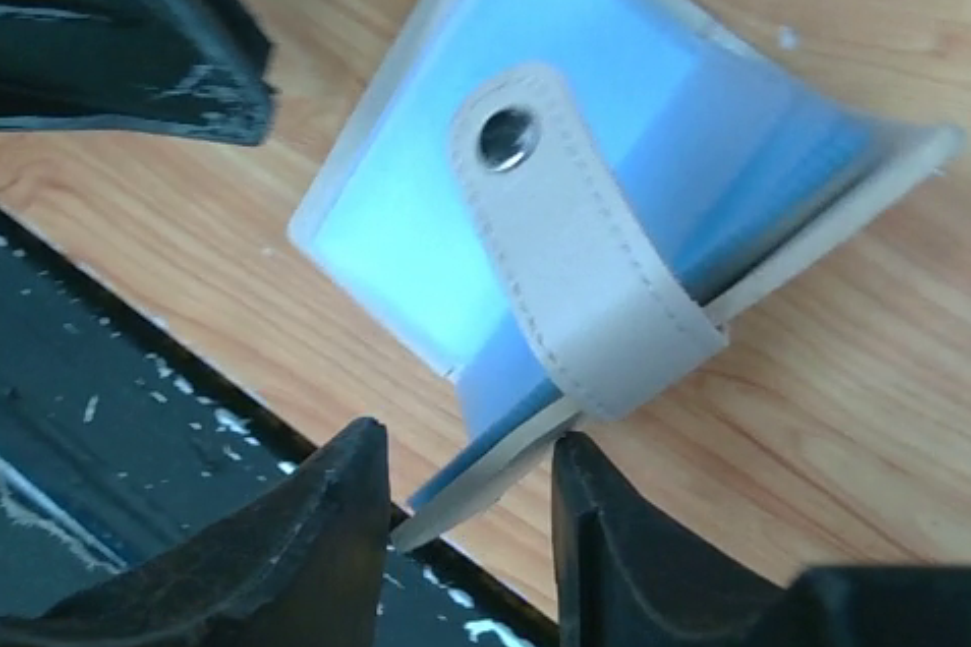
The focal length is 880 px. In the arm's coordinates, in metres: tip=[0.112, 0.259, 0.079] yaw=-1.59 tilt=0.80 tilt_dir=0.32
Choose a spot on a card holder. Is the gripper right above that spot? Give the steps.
Card holder: pixel (544, 298)
Spot straight below the gripper: (571, 375)
Error right in the image ≈ 0.021 m (as if seen from straight overhead; perspective puts the point's pixel left of the landing spot)
Error up in the image ≈ 0.026 m
Image right, in the arm's axes = (cos(yaw), sin(yaw)) = (cos(-1.59), sin(-1.59)) = (-0.019, -1.000)
Image up, in the arm's axes = (-sin(yaw), cos(yaw)) = (1.000, -0.019)
Move = error right × image right + error up × image up = 0.021 × (-0.019, -1.000) + 0.026 × (1.000, -0.019) = (0.026, -0.021) m
Goal = tip + move = (0.112, 0.259) + (0.026, -0.021) = (0.138, 0.238) m
Length of the move = √(0.026² + (-0.021)²) = 0.033 m
Lined up (within 0.02 m)? 0.033 ≥ 0.02, so no
